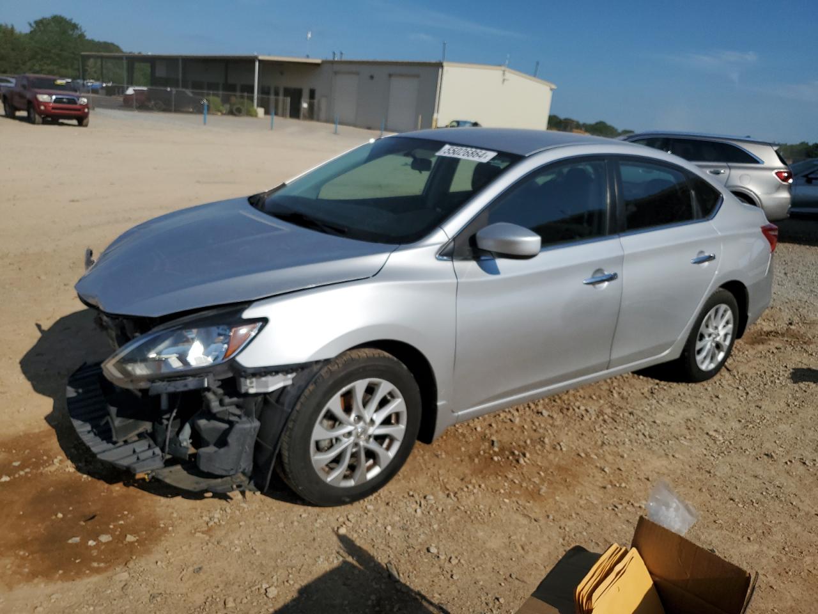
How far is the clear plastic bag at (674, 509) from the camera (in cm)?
223.8
